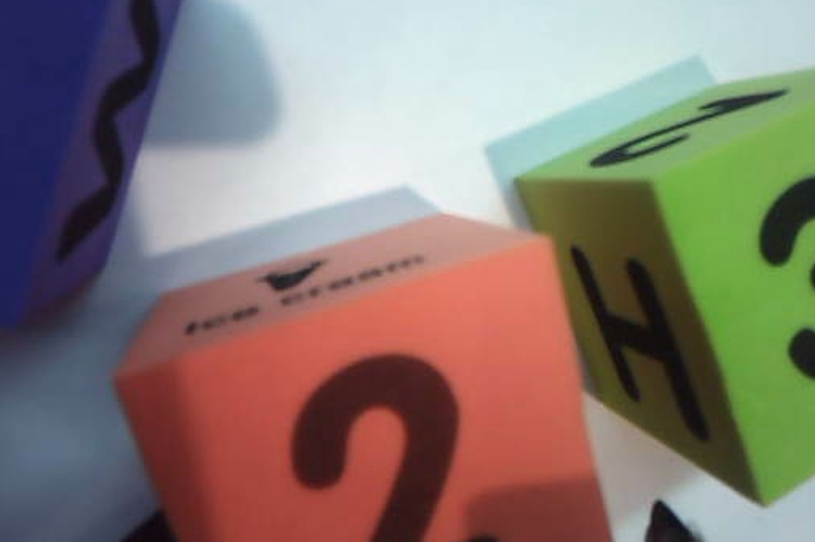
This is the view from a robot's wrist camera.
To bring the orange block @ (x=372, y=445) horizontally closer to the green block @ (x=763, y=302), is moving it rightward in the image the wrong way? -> No.
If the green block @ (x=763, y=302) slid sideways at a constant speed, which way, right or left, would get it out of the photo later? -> Left.
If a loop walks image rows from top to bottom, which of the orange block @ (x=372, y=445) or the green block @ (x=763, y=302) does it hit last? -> The orange block.
